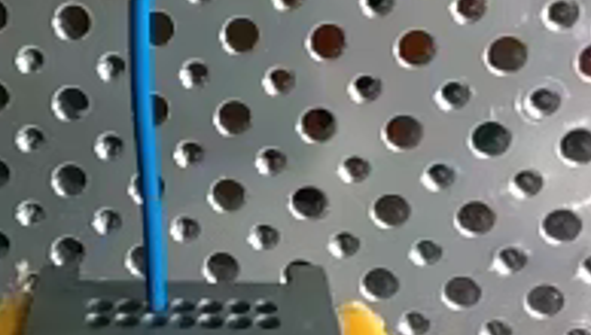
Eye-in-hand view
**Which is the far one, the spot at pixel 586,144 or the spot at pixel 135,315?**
The spot at pixel 586,144

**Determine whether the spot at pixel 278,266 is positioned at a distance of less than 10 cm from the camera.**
No

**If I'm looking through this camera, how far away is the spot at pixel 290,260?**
23.5 cm

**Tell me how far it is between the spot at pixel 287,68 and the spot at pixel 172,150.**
3.5 cm

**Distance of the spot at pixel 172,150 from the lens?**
22.4 cm

